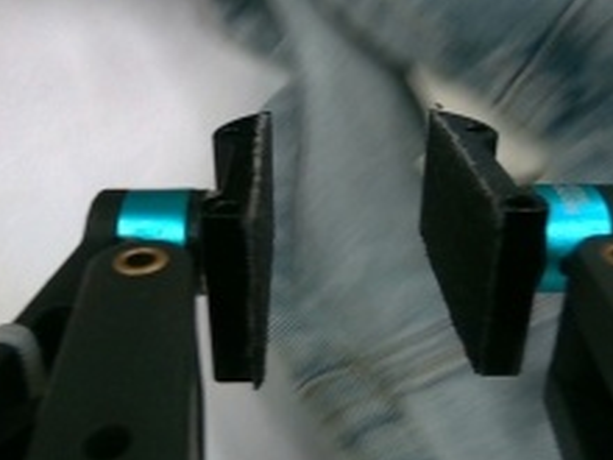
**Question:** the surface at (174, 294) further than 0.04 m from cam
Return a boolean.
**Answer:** true

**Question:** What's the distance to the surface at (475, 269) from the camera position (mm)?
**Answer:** about 94 mm

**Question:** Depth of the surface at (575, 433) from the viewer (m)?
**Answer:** about 0.077 m

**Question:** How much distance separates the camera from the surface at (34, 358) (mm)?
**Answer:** about 67 mm

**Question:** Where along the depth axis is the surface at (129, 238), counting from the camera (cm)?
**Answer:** about 8.0 cm

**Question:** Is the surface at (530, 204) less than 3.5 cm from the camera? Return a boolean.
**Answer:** false

